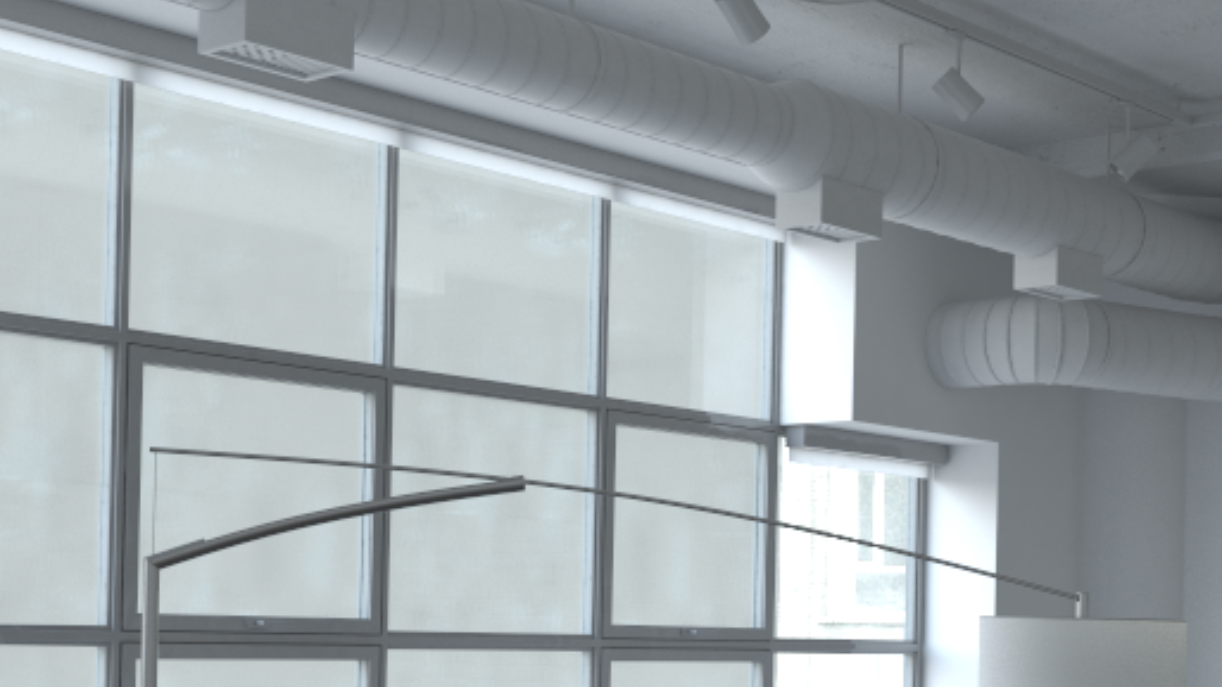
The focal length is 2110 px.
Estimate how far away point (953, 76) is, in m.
5.958
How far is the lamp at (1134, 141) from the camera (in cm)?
673.9
